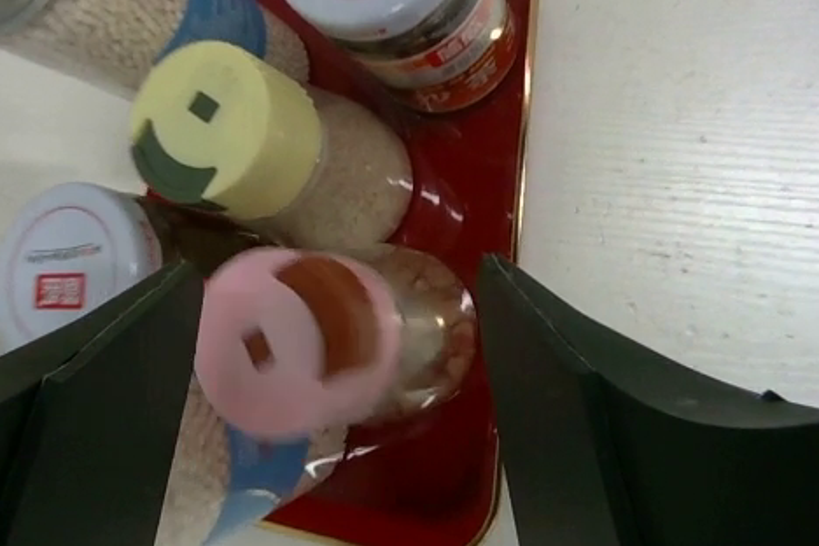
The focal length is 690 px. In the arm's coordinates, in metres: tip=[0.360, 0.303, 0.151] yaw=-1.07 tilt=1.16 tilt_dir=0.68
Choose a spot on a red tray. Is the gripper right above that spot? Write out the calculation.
Red tray: pixel (506, 198)
Going straight down, the gripper lands at: (436, 300)
Error right in the picture ≈ 0.015 m
Error up in the picture ≈ 0.042 m
Picture right, in the arm's axes = (cos(yaw), sin(yaw)) = (cos(-1.07), sin(-1.07)) = (0.480, -0.877)
Picture up, in the arm's axes = (-sin(yaw), cos(yaw)) = (0.877, 0.480)
Move = error right · picture right + error up · picture up = 0.015 · (0.480, -0.877) + 0.042 · (0.877, 0.480) = (0.044, 0.007) m
Target = tip + move = (0.360, 0.303) + (0.044, 0.007) = (0.404, 0.310) m
Length of the move = √(0.044² + 0.007²) = 0.045 m
Lined up (within 0.02 m)? 0.045 ≥ 0.02, so no
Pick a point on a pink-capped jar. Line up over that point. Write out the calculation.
Pink-capped jar: pixel (289, 345)
Going straight down, the gripper lands at: (436, 300)
Error right in the picture ≈ -0.020 m
Error up in the picture ≈ -0.014 m
Picture right, in the arm's axes = (cos(yaw), sin(yaw)) = (cos(-1.07), sin(-1.07)) = (0.480, -0.877)
Picture up, in the arm's axes = (-sin(yaw), cos(yaw)) = (0.877, 0.480)
Move = error right · picture right + error up · picture up = -0.020 · (0.480, -0.877) + (-0.014) · (0.877, 0.480) = (-0.022, 0.011) m
Target = tip + move = (0.360, 0.303) + (-0.022, 0.011) = (0.338, 0.314) m
Length of the move = √((-0.022)² + 0.011²) = 0.025 m
Lined up before moving (within 0.02 m)? 0.025 ≥ 0.02, so no
